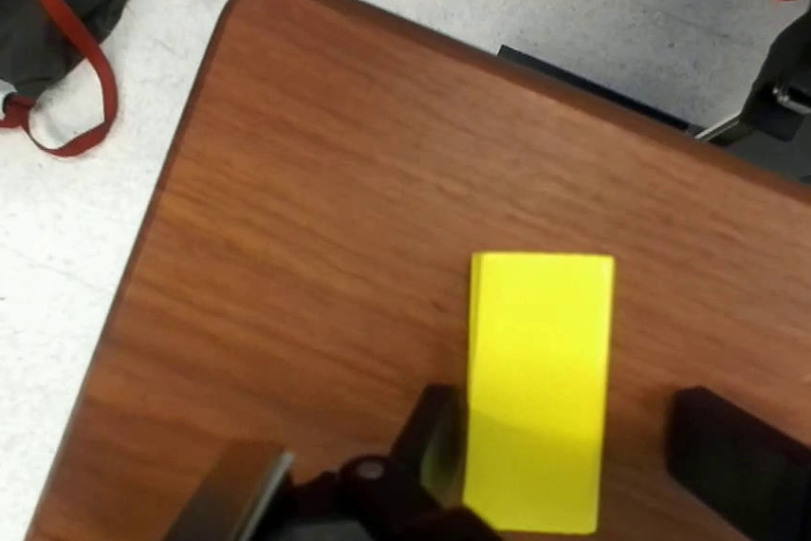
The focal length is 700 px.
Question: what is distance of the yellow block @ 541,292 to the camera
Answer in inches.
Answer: 5.8 in

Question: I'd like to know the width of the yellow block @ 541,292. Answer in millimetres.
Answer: 29 mm

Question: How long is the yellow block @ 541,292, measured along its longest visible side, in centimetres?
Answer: 5.9 cm

